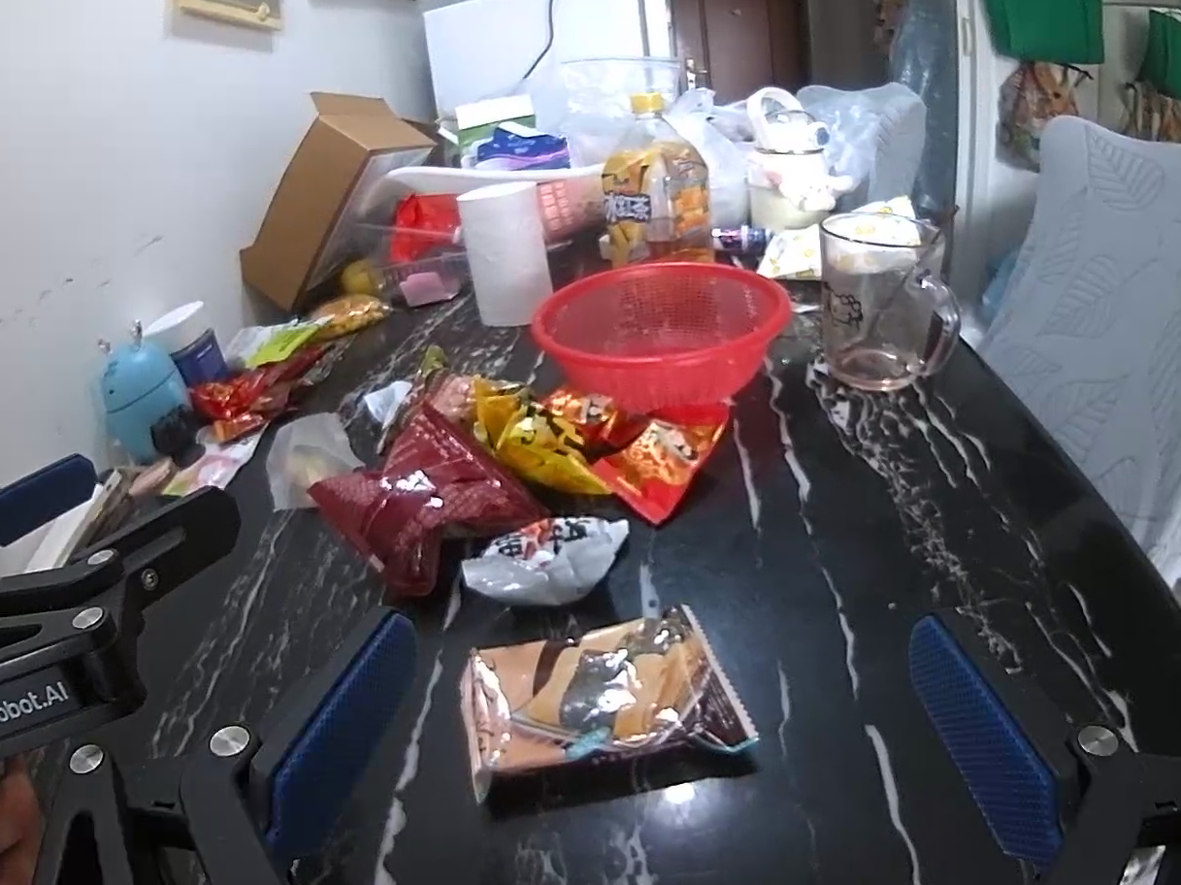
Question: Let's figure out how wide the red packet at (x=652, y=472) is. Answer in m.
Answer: 0.040 m

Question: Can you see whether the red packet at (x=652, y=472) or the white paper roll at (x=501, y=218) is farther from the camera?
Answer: the white paper roll

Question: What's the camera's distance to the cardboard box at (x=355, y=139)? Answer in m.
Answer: 0.546 m

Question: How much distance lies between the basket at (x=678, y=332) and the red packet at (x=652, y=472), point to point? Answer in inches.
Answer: 8.0 in

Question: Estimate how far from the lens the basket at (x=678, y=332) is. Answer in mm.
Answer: 489 mm

